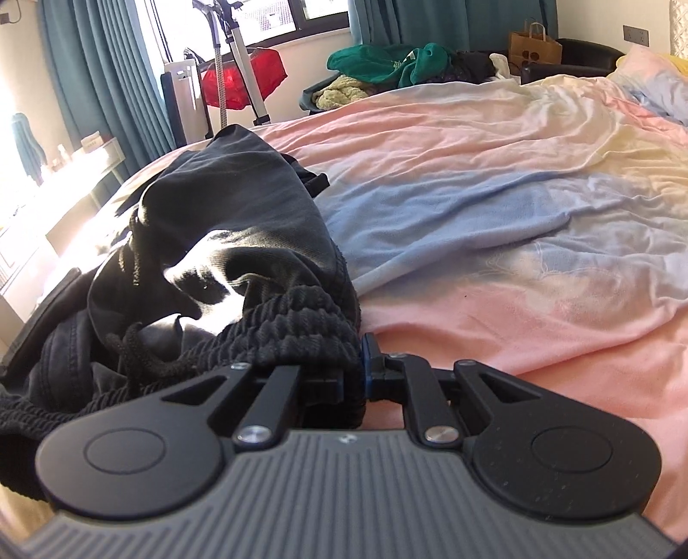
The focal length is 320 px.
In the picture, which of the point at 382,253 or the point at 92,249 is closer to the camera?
the point at 382,253

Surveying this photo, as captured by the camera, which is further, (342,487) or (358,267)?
(358,267)

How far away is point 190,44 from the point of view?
1.440m

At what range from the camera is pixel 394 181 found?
0.377 meters

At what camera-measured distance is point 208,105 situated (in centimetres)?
127.9

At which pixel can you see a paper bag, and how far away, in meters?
(533,45), 1.168 meters

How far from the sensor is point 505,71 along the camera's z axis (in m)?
1.132

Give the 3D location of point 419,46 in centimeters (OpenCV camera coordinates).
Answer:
(37.0, -118.5, 139.8)

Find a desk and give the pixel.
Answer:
[65, 181]

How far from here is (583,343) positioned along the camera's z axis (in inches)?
6.37

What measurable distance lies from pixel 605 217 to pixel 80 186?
185.8cm

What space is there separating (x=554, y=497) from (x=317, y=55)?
1909 mm

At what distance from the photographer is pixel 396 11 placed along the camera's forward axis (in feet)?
4.140

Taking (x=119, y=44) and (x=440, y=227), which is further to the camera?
(x=119, y=44)

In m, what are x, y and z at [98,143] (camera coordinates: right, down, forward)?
(-1.454, -0.713, 1.320)

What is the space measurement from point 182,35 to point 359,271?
2110mm

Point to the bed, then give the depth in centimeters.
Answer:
[495,207], 30.1 centimeters

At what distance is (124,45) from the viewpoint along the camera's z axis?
112.8cm

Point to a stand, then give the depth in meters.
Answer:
(245, 80), 1.013 meters

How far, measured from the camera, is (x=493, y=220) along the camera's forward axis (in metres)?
0.283

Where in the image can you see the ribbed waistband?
(301,327)

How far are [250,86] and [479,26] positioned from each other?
1.327 metres
